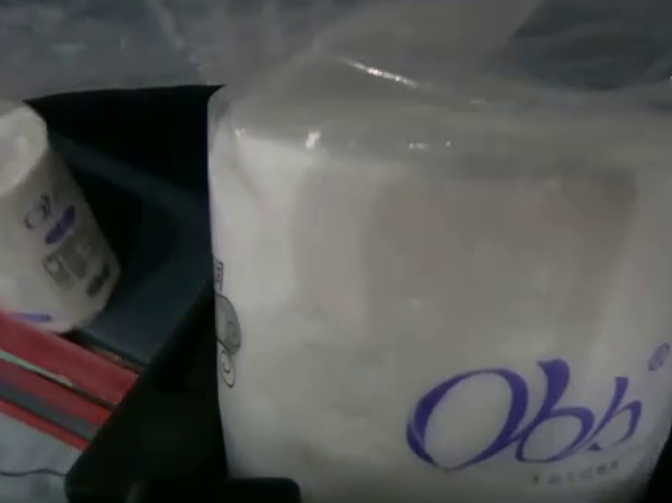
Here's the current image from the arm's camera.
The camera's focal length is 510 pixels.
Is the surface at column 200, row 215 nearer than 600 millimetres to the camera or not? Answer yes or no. yes
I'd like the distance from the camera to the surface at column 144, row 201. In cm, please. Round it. about 42 centimetres
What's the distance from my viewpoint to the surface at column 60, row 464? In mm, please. about 1124 millimetres
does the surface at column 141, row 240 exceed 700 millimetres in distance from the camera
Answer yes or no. no
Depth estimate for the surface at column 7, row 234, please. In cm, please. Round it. about 26 centimetres
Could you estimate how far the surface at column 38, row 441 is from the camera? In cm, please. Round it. about 114 centimetres
